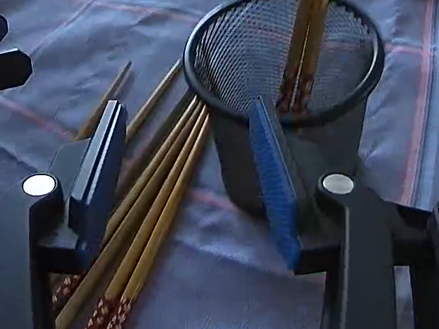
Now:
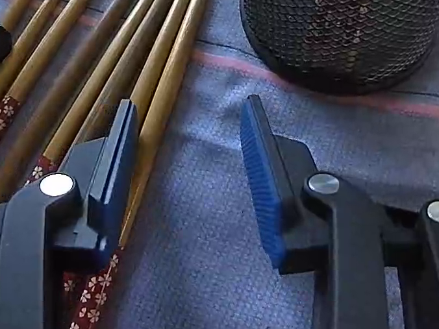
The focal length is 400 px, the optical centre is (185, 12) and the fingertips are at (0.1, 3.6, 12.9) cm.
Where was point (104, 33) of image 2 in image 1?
[131, 175]
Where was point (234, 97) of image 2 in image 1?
[211, 219]
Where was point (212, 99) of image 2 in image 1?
[197, 219]
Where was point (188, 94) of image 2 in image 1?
[181, 215]
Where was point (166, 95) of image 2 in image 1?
[168, 216]
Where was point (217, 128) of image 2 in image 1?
[198, 236]
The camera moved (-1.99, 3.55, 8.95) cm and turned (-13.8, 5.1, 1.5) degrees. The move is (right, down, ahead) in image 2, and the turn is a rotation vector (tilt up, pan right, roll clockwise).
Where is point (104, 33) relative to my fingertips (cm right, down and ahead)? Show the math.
Same point in image 1: (131, 175)
Lens distortion: too large to triangulate
Depth ~ 16.3 cm
Right of the camera = (x - centre x) * depth / focal length = (104 - 185) * 16.3 / 400 = -3.3 cm
Down from the camera = (y - centre y) * depth / focal length = (33 - 12) * 16.3 / 400 = 0.9 cm
Offset = (right, down, depth) - fingertips = (-3.3, 0.9, 16.3) - (0.1, 3.6, 12.9) = (-3.4, -2.7, 3.4) cm
Would closing now pinch that exact spot? no
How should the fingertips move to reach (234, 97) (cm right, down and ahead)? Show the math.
Same point in image 1: (211, 219)
Lens distortion: too large to triangulate
Depth ~ 13.5 cm
Right of the camera = (x - centre x) * depth / focal length = (234 - 185) * 13.5 / 400 = 1.7 cm
Down from the camera = (y - centre y) * depth / focal length = (97 - 12) * 13.5 / 400 = 2.9 cm
Offset = (right, down, depth) - fingertips = (1.7, 2.9, 13.5) - (0.1, 3.6, 12.9) = (1.6, -0.7, 0.6) cm
Would closing now pinch that exact spot? maybe
